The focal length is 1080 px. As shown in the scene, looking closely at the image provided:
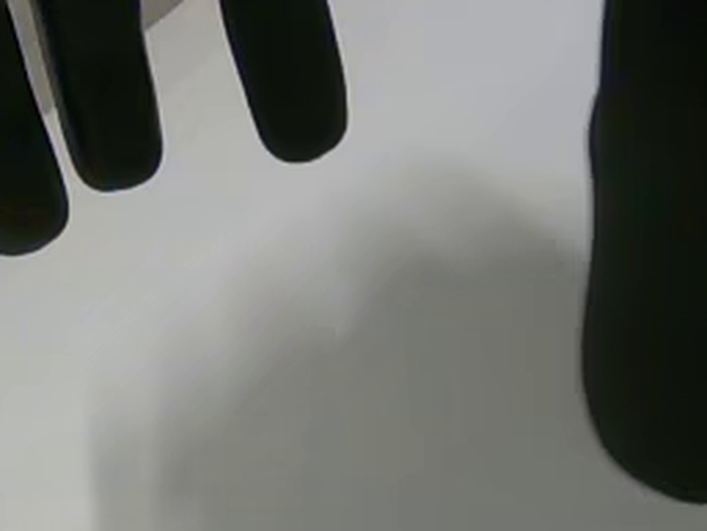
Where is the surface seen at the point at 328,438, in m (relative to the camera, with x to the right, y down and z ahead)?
(-0.004, 0.031, 0.189)

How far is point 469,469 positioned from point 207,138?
8.92 inches

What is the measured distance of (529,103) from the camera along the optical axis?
24.3 centimetres

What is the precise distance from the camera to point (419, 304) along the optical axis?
20.5 cm

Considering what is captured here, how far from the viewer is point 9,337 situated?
1.108 feet

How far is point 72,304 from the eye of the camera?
1.066 ft

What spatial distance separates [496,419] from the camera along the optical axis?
166mm

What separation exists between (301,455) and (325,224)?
8.0cm

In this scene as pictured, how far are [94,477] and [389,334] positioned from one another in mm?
76

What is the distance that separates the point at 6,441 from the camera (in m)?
0.275

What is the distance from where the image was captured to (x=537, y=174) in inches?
8.54

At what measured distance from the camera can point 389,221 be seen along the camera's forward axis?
9.42 inches

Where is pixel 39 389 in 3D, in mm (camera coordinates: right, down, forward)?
(-87, 34, 290)

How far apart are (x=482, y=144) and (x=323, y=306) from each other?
0.050 m

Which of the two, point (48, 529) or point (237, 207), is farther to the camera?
point (237, 207)

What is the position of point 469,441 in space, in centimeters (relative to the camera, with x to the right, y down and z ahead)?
(1.7, 2.7, 16.6)

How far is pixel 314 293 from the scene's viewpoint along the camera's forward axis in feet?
0.766

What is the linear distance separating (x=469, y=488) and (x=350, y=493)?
2.3 centimetres

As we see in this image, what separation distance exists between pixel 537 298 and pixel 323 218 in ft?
0.282
